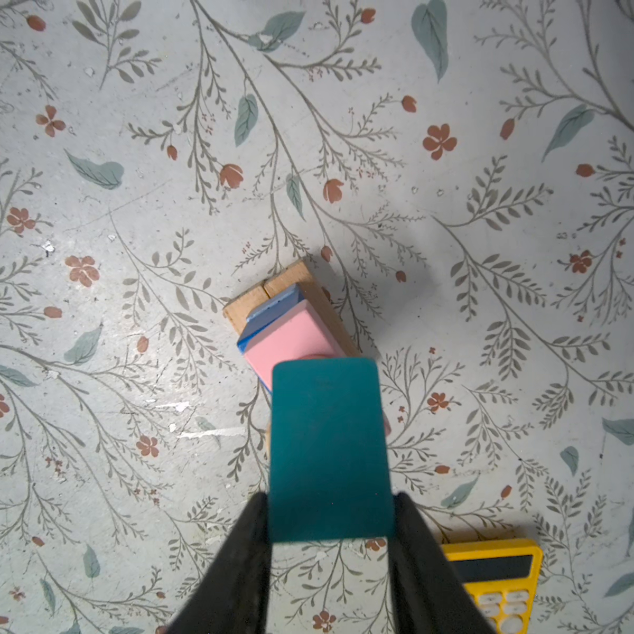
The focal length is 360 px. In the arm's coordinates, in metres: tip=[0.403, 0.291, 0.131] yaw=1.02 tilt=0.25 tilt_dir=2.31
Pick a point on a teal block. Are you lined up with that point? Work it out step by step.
Teal block: pixel (331, 487)
Going straight down, the gripper lands at: (314, 351)
Error right in the picture ≈ 0.000 m
Error up in the picture ≈ 0.013 m (measured in the arm's xy plane; from this camera angle, the point appears below the landing spot)
Picture right, in the arm's axes = (cos(yaw), sin(yaw)) = (cos(1.02), sin(1.02)) = (0.523, 0.852)
Picture up, in the arm's axes = (-sin(yaw), cos(yaw)) = (-0.852, 0.523)
Move = error right × picture right + error up × picture up = 0.000 × (0.523, 0.852) + 0.013 × (-0.852, 0.523) = (-0.011, 0.007) m
Goal = tip + move = (0.403, 0.291) + (-0.011, 0.007) = (0.392, 0.298) m
Distance to move = √((-0.011)² + 0.007²) = 0.013 m
Lined up (within 0.02 m)? 0.013 < 0.02, so yes
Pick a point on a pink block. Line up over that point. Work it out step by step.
Pink block: pixel (295, 337)
Going straight down, the gripper lands at: (314, 351)
Error right in the picture ≈ -0.009 m
Error up in the picture ≈ 0.032 m
Picture right, in the arm's axes = (cos(yaw), sin(yaw)) = (cos(1.02), sin(1.02)) = (0.523, 0.852)
Picture up, in the arm's axes = (-sin(yaw), cos(yaw)) = (-0.852, 0.523)
Move = error right × picture right + error up × picture up = -0.009 × (0.523, 0.852) + 0.032 × (-0.852, 0.523) = (-0.032, 0.009) m
Goal = tip + move = (0.403, 0.291) + (-0.032, 0.009) = (0.371, 0.300) m
Distance to move = √((-0.032)² + 0.009²) = 0.033 m
Lined up already (within 0.02 m)? 0.033 ≥ 0.02, so no
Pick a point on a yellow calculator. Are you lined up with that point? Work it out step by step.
Yellow calculator: pixel (496, 569)
Going straight down, the gripper lands at: (314, 351)
Error right in the picture ≈ 0.121 m
Error up in the picture ≈ -0.144 m
Picture right, in the arm's axes = (cos(yaw), sin(yaw)) = (cos(1.02), sin(1.02)) = (0.523, 0.852)
Picture up, in the arm's axes = (-sin(yaw), cos(yaw)) = (-0.852, 0.523)
Move = error right × picture right + error up × picture up = 0.121 × (0.523, 0.852) + (-0.144) × (-0.852, 0.523) = (0.186, 0.028) m
Goal = tip + move = (0.403, 0.291) + (0.186, 0.028) = (0.589, 0.319) m
Distance to move = √(0.186² + 0.028²) = 0.188 m
Lined up (within 0.02 m)? 0.188 ≥ 0.02, so no
